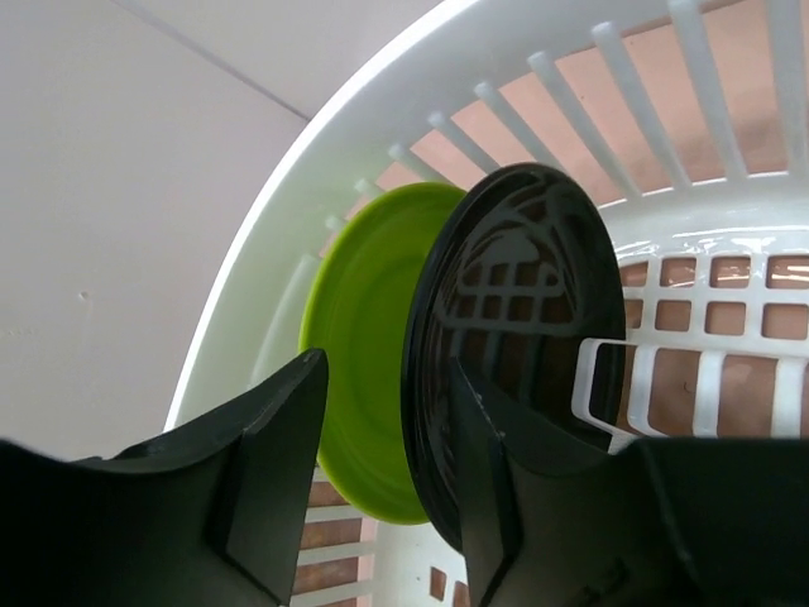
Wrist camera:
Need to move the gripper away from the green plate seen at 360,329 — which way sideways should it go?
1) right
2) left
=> 1) right
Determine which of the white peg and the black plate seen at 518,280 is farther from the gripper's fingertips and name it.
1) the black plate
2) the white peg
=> 2) the white peg
